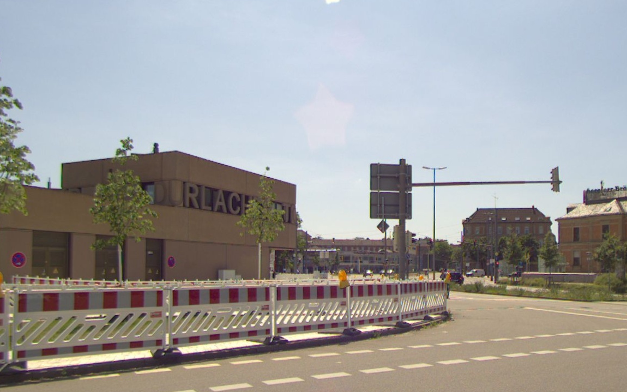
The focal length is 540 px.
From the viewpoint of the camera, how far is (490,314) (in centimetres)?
1576

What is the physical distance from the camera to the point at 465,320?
14.0 meters

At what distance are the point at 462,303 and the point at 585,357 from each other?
13.3 metres

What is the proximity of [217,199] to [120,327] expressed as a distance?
19538 mm

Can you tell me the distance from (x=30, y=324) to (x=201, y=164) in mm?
16953

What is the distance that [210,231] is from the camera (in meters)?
32.3

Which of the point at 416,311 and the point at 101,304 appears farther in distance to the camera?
the point at 416,311

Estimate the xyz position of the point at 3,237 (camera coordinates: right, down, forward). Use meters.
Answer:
(-11.89, 1.59, 21.44)

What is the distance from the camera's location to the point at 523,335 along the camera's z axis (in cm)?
1049

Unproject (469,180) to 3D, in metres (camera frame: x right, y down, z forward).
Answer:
(7.20, -0.70, 24.44)

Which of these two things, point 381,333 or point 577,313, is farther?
point 577,313

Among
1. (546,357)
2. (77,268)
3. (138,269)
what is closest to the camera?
(546,357)

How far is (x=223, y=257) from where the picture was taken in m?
33.2

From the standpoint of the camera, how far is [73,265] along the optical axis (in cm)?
2391

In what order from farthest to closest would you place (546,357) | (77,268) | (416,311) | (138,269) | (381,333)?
(138,269) > (77,268) > (416,311) > (381,333) > (546,357)

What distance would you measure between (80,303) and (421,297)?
379 inches

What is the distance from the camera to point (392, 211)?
23681 mm

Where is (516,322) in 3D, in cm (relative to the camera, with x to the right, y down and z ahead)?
(519, 310, 1323)

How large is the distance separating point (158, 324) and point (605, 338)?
10.5 m

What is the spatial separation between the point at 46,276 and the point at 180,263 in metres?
9.27

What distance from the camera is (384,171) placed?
78.7 ft

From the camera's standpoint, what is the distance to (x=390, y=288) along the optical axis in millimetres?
13149

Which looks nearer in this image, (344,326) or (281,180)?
(344,326)
